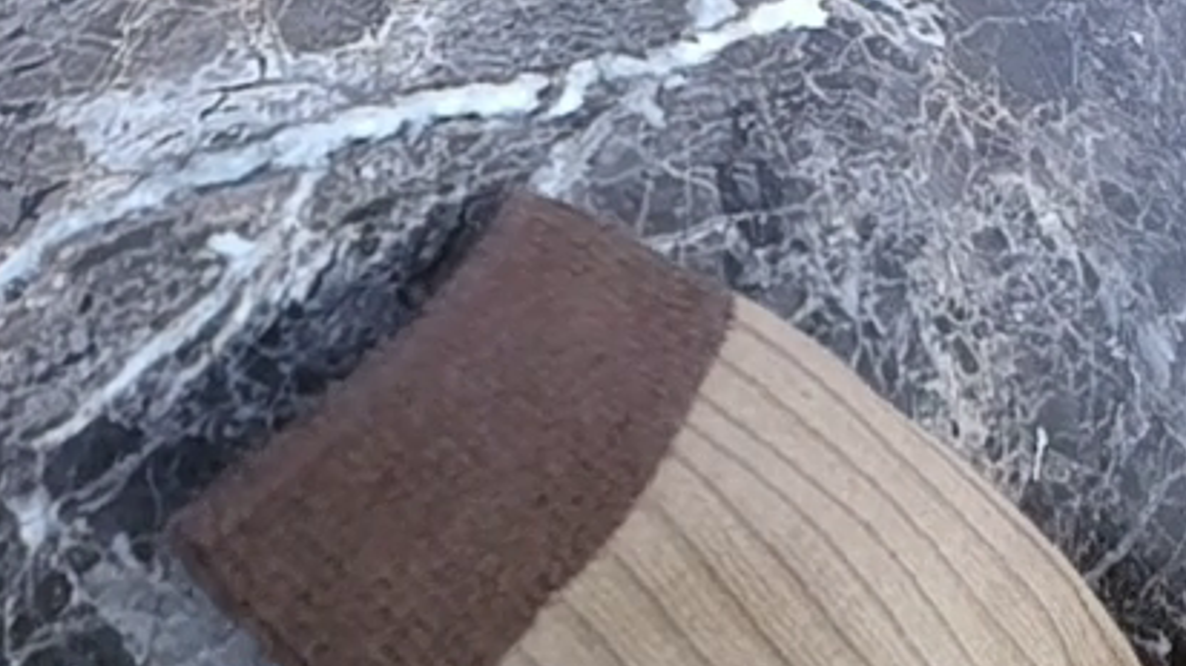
Input: Is it left or right that the dark brown cuff @ (406, 526) needs to move in order to be horizontally centred in the image?
Output: right
Input: Toward the tan sock @ (687, 647): must the dark brown cuff @ (406, 526) shift left or right in the frame?
Output: right
Input: Is the dark brown cuff @ (406, 526) too wide for the fingers, given they open to 1 cm?
Output: yes
